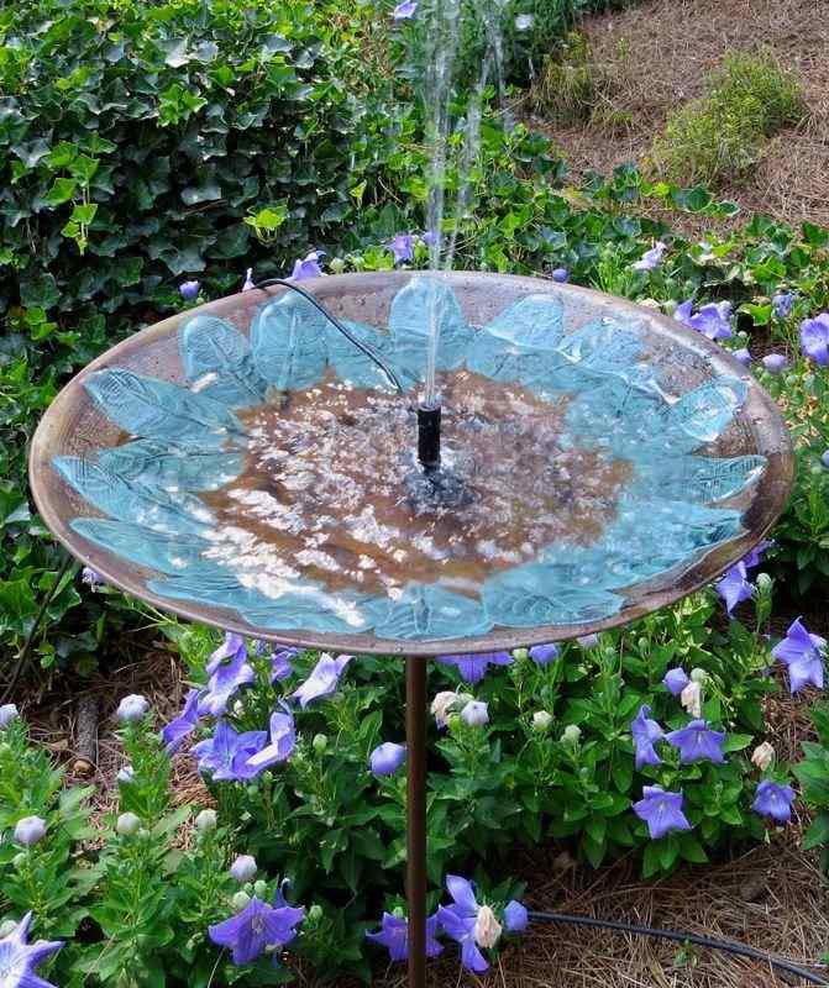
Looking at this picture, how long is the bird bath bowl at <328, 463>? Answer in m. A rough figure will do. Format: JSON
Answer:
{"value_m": 0.6}
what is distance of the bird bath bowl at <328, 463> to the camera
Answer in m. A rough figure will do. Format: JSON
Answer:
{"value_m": 1.4}
